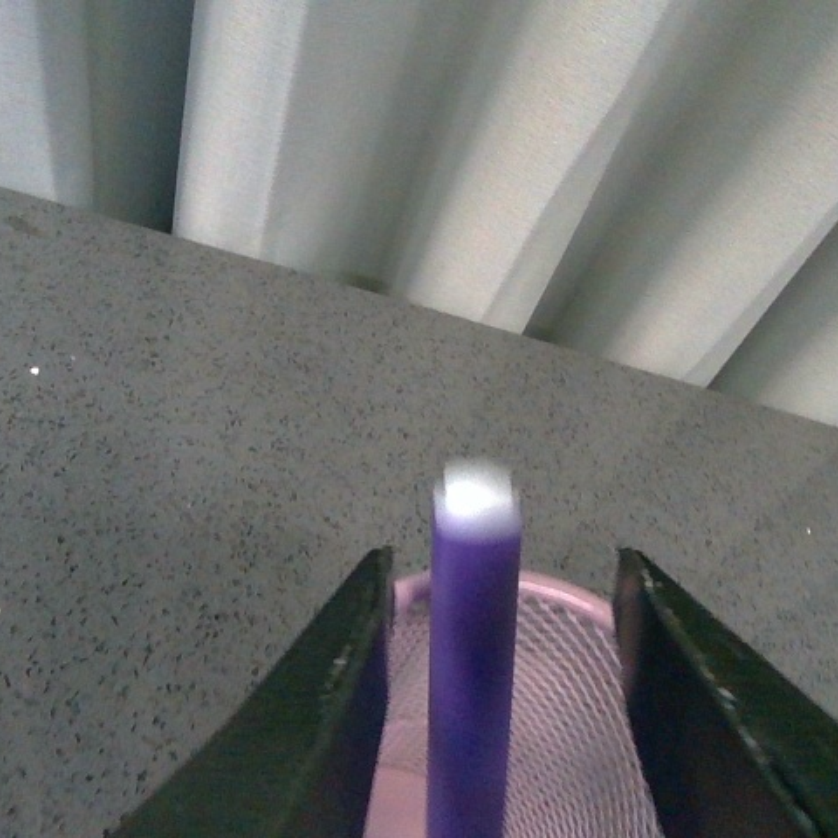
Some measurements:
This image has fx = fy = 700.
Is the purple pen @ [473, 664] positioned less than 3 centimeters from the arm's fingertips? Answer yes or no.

Yes

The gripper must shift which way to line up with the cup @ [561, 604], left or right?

right

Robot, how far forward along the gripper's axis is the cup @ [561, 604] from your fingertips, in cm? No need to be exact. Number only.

2

